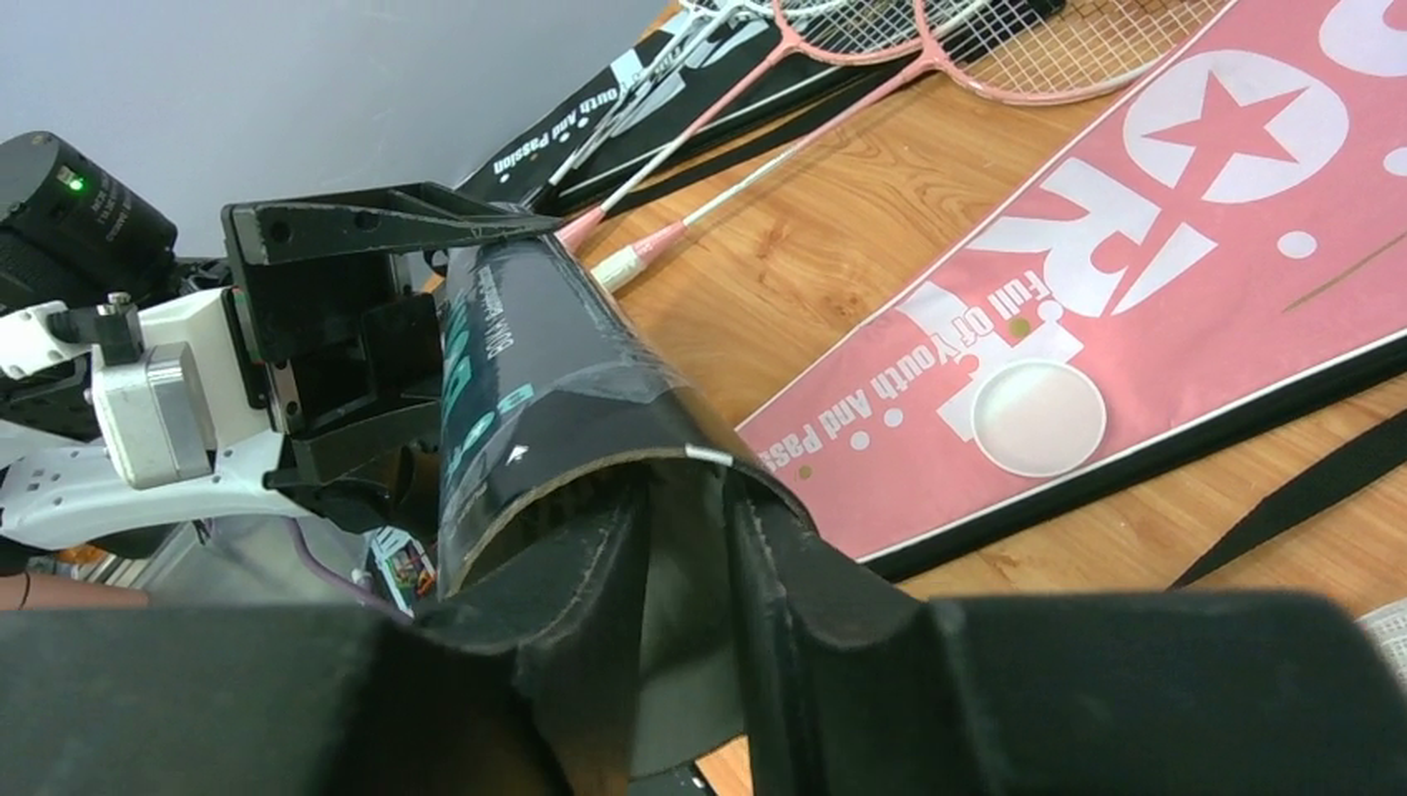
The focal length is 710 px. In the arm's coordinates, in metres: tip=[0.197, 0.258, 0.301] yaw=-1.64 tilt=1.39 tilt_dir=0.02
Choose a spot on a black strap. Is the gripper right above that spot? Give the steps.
Black strap: pixel (1369, 455)
Going straight down, the gripper lands at: (667, 479)
Gap right in the picture ~ 0.204 m
Gap up in the picture ~ 0.072 m
Picture right, in the arm's axes = (cos(yaw), sin(yaw)) = (cos(-1.64), sin(-1.64)) = (-0.069, -0.998)
Picture up, in the arm's axes = (-sin(yaw), cos(yaw)) = (0.998, -0.069)
Move = gap right * picture right + gap up * picture up = 0.204 * (-0.069, -0.998) + 0.072 * (0.998, -0.069) = (0.058, -0.209) m
New position = tip + move = (0.197, 0.258) + (0.058, -0.209) = (0.255, 0.049) m
Distance to move = sqrt(0.058**2 + (-0.209)**2) = 0.217 m
Lined up (within 0.02 m)? 0.217 >= 0.02, so no
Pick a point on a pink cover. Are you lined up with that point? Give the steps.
Pink cover: pixel (1185, 266)
Going straight down, the gripper lands at: (667, 479)
Gap right in the picture ~ 0.164 m
Gap up in the picture ~ 0.187 m
Picture right, in the arm's axes = (cos(yaw), sin(yaw)) = (cos(-1.64), sin(-1.64)) = (-0.069, -0.998)
Picture up, in the arm's axes = (-sin(yaw), cos(yaw)) = (0.998, -0.069)
Move = gap right * picture right + gap up * picture up = 0.164 * (-0.069, -0.998) + 0.187 * (0.998, -0.069) = (0.175, -0.177) m
New position = tip + move = (0.197, 0.258) + (0.175, -0.177) = (0.372, 0.081) m
Distance to move = sqrt(0.175**2 + (-0.177)**2) = 0.249 m
Lined up (within 0.02 m)? 0.249 >= 0.02, so no
